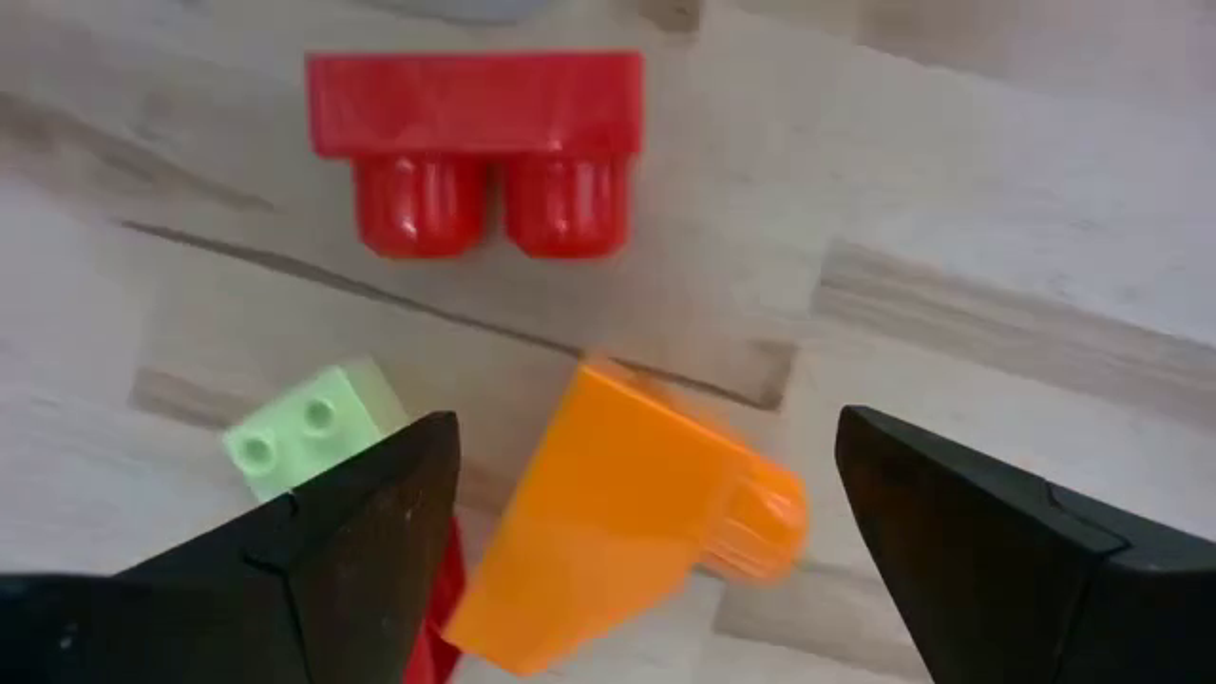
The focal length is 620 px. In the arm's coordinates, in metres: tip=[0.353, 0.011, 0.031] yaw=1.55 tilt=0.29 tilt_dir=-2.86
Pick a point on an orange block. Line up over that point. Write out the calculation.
Orange block: pixel (626, 504)
Spot straight below the gripper: (666, 433)
Offset right in the image ≈ -0.008 m
Offset up in the image ≈ -0.014 m
Image right, in the arm's axes = (cos(yaw), sin(yaw)) = (cos(1.55), sin(1.55)) = (0.021, 1.000)
Image up, in the arm's axes = (-sin(yaw), cos(yaw)) = (-1.000, 0.021)
Move = offset right × image right + offset up × image up = -0.008 × (0.021, 1.000) + (-0.014) × (-1.000, 0.021) = (0.014, -0.008) m
Target = tip + move = (0.353, 0.011) + (0.014, -0.008) = (0.367, 0.003) m
Length of the move = √(0.014² + (-0.008)²) = 0.016 m
Lined up already (within 0.02 m)? 0.016 < 0.02, so yes
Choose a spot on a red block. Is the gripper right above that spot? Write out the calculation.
Red block: pixel (475, 143)
Spot straight below the gripper: (666, 433)
Offset right in the image ≈ -0.036 m
Offset up in the image ≈ 0.054 m
Image right, in the arm's axes = (cos(yaw), sin(yaw)) = (cos(1.55), sin(1.55)) = (0.021, 1.000)
Image up, in the arm's axes = (-sin(yaw), cos(yaw)) = (-1.000, 0.021)
Move = offset right × image right + offset up × image up = -0.036 × (0.021, 1.000) + 0.054 × (-1.000, 0.021) = (-0.055, -0.035) m
Target = tip + move = (0.353, 0.011) + (-0.055, -0.035) = (0.298, -0.024) m
Length of the move = √((-0.055)² + (-0.035)²) = 0.065 m
Lined up (within 0.02 m)? 0.065 ≥ 0.02, so no
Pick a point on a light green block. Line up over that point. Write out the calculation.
Light green block: pixel (316, 434)
Spot straight below the gripper: (666, 433)
Offset right in the image ≈ -0.073 m
Offset up in the image ≈ -0.004 m
Image right, in the arm's axes = (cos(yaw), sin(yaw)) = (cos(1.55), sin(1.55)) = (0.021, 1.000)
Image up, in the arm's axes = (-sin(yaw), cos(yaw)) = (-1.000, 0.021)
Move = offset right × image right + offset up × image up = -0.073 × (0.021, 1.000) + (-0.004) × (-1.000, 0.021) = (0.002, -0.073) m
Target = tip + move = (0.353, 0.011) + (0.002, -0.073) = (0.355, -0.062) m
Length of the move = √(0.002² + (-0.073)²) = 0.073 m
Lined up already (within 0.02 m)? 0.073 ≥ 0.02, so no
